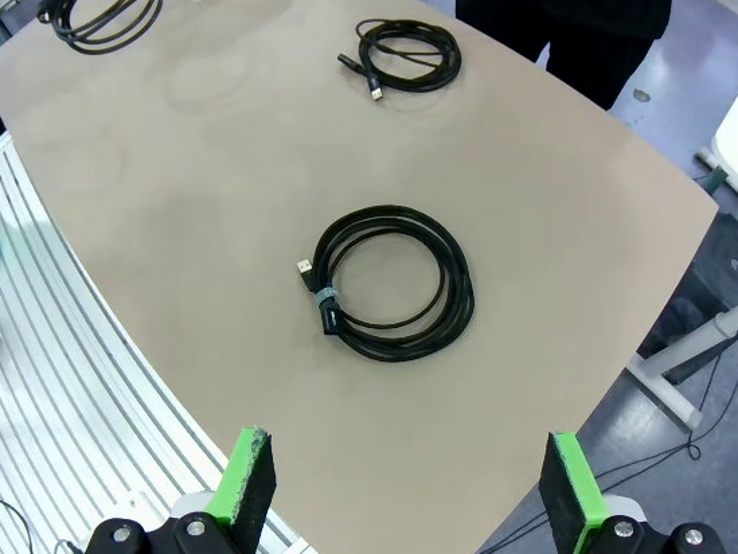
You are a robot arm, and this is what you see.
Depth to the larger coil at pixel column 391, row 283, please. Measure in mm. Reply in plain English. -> The distance between the lens and the larger coil at pixel column 391, row 283 is 474 millimeters.
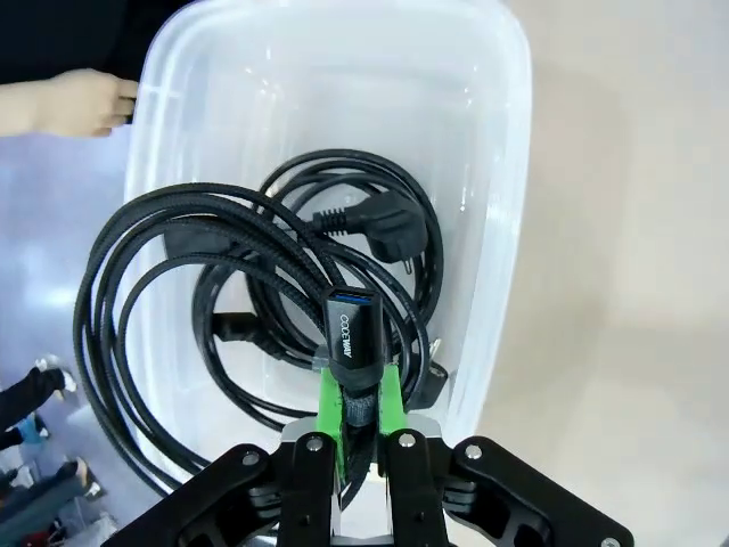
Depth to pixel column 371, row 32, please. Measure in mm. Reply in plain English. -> The distance between the lens and pixel column 371, row 32 is 198 millimeters.
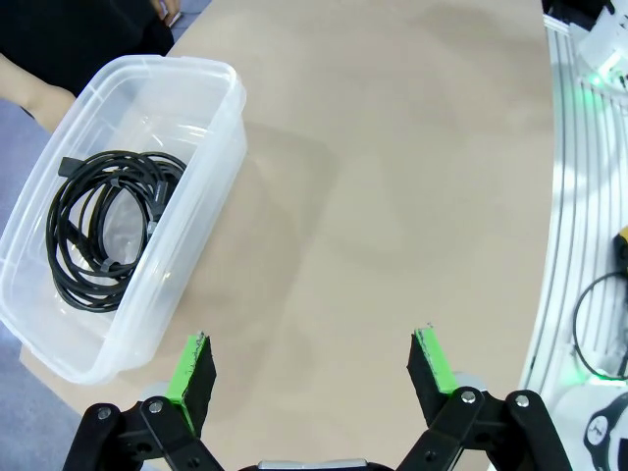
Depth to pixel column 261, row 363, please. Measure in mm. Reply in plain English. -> The distance between the lens and pixel column 261, row 363 is 339 millimeters.
